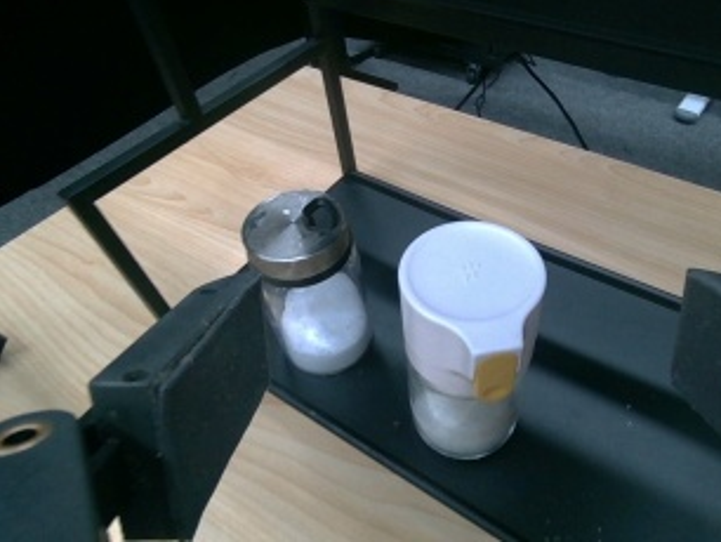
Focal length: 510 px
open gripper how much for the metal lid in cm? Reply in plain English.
Looks like 5.1 cm.

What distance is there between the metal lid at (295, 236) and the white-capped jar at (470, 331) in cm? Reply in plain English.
About 11.3 cm apart.

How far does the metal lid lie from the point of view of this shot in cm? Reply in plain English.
Roughly 25.7 cm from the viewpoint.

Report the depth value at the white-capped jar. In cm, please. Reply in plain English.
Depth: 18.6 cm.

